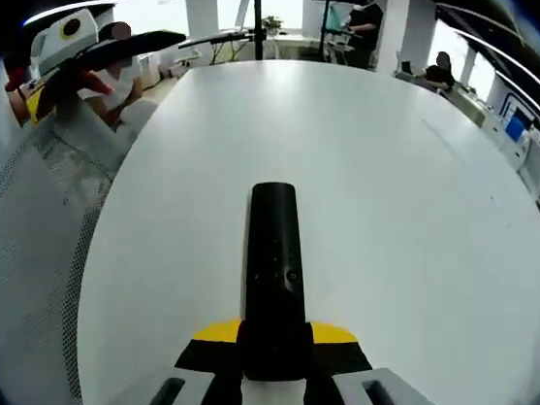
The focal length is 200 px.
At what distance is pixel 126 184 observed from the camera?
202 millimetres

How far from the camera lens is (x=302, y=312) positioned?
10.5 centimetres

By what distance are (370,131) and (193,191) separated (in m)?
0.262

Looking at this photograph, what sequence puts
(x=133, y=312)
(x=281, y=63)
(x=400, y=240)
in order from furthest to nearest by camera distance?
1. (x=281, y=63)
2. (x=400, y=240)
3. (x=133, y=312)

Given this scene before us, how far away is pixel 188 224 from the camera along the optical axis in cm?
16.6

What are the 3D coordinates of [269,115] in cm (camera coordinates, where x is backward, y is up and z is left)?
(-29.1, 13.3, 0.2)

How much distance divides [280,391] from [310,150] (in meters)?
0.234

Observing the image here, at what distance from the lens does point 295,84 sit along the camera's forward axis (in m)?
0.402

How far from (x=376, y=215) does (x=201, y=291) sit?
16.4 cm

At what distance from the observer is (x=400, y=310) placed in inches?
4.58

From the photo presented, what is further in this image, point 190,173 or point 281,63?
point 281,63

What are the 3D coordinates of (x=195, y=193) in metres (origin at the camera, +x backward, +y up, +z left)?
(-0.188, 0.009, 0.071)

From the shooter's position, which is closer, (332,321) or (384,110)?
(332,321)

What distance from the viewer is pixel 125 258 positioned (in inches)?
5.60

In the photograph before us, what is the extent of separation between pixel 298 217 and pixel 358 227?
5.5 centimetres

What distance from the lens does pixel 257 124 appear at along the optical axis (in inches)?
10.62

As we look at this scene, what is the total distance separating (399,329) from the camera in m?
0.107
